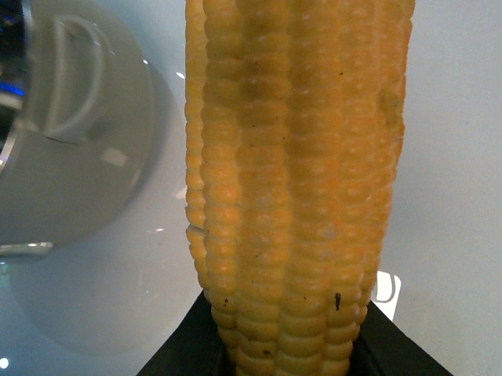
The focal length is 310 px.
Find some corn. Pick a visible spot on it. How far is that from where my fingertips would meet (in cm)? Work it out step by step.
Where the fingertips would meet: pixel (275, 261), depth ≈ 10.0 cm
Corn: pixel (295, 81), depth ≈ 5.8 cm
Ahead = object depth - fingertip depth = 5.8 - 10.0 = -4.2 cm
Right of the fingertips ≈ 0.0 cm
Down from the fingertips ≈ -4.3 cm
Distance = √(ahead² + right² + down²) = √((-4.2)² + 0.0² + (-4.3)²) = 6.0 cm
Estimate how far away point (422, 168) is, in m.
0.255
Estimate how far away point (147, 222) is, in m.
0.310
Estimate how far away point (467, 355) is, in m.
0.235
